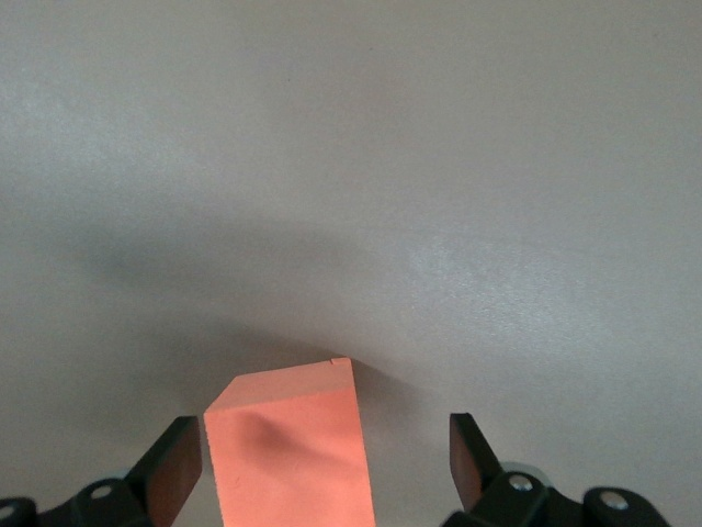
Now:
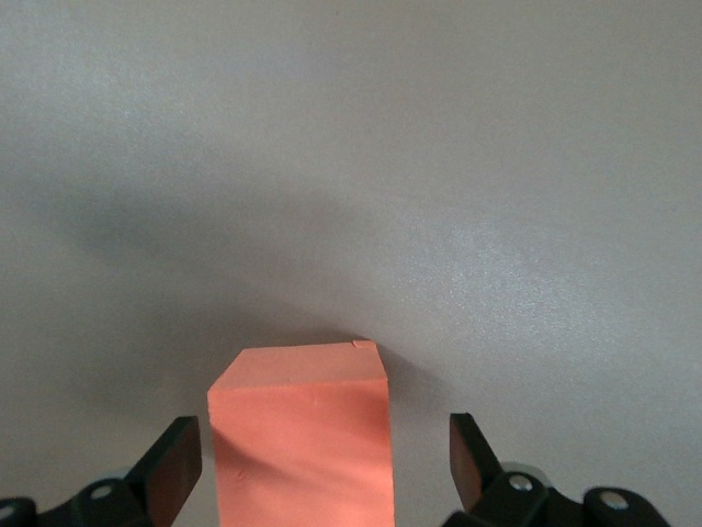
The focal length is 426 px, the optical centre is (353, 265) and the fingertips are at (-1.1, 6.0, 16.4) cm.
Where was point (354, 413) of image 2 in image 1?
[331, 421]
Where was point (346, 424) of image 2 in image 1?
[325, 431]
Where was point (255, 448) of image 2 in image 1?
[248, 457]
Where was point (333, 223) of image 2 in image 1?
[305, 258]
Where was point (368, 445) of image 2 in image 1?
[345, 448]
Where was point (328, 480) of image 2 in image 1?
[313, 482]
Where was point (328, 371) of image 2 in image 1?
[308, 387]
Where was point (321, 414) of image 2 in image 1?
[303, 423]
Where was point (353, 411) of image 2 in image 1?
[331, 420]
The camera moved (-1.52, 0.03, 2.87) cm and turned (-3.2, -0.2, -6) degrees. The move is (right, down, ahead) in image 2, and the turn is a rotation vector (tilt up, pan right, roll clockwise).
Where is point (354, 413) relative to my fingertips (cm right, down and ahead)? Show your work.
Same point in image 1: (331, 421)
Lens distortion: small
With the camera's turn undone = (331, 421) rotated by (3.2, 0.2, 6) degrees = (318, 392)
Disparity in x = 318 - 354 = -36 px
Pixels from centre = 318 - 353 = -35 px
Depth = (focal length * move right - pixels from centre * move ahead) / disparity = (426 * (-1.52) - (-35) * 2.87) / (-36) = (-647.52 - (-100.45)) / (-36) = -547.07 / (-36) = 15.2 cm
Right of the camera = (x - centre x) * depth / focal length = (354 - 353) * 15.2 / 426 = 0.0 cm
Down from the camera = (y - centre y) * depth / focal length = (413 - 265) * 15.2 / 426 = 5.3 cm
Offset = (right, down, depth) - fingertips = (0.0, 5.3, 15.2) - (-1.1, 6.0, 16.4) = (1.1, -0.7, -1.2) cm
Would the fingertips close on that exact spot? yes
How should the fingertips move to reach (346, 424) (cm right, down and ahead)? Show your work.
Same point in image 1: (325, 431)
Lens distortion: small
With the camera's turn undone = (325, 431) rotated by (3.2, 0.2, 6) degrees = (311, 401)
Disparity in x = 311 - 346 = -35 px
Pixels from centre = 311 - 353 = -42 px
Depth = (focal length * move right - pixels from centre * move ahead) / disparity = (426 * (-1.52) - (-42) * 2.87) / (-35) = (-647.52 - (-120.54)) / (-35) = -526.98 / (-35) = 15.1 cm
Right of the camera = (x - centre x) * depth / focal length = (346 - 353) * 15.1 / 426 = -0.2 cm
Down from the camera = (y - centre y) * depth / focal length = (424 - 265) * 15.1 / 426 = 5.6 cm
Offset = (right, down, depth) - fingertips = (-0.2, 5.6, 15.1) - (-1.1, 6.0, 16.4) = (0.9, -0.4, -1.3) cm
Would the fingertips close on that exact spot? yes
